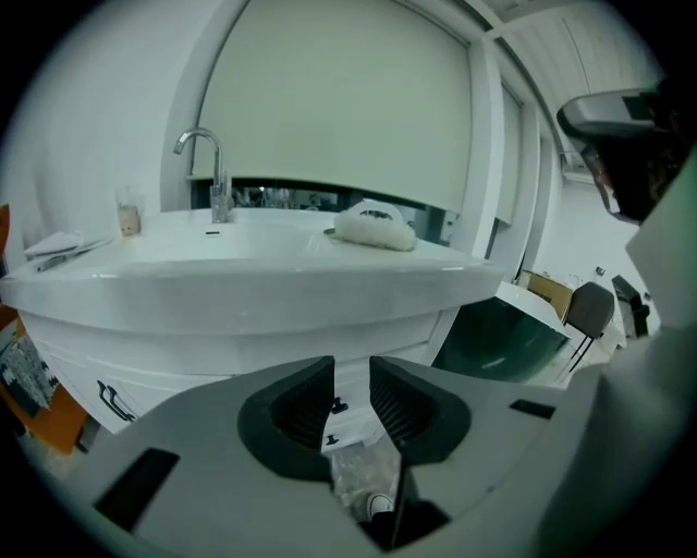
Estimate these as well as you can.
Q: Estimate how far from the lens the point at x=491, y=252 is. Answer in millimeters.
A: 1571
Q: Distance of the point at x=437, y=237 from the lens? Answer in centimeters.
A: 137
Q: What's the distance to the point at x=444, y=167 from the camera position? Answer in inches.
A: 32
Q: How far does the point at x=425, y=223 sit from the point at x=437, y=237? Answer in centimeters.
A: 19
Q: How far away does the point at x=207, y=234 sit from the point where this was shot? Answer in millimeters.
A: 345
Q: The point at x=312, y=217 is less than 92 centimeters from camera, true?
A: Yes
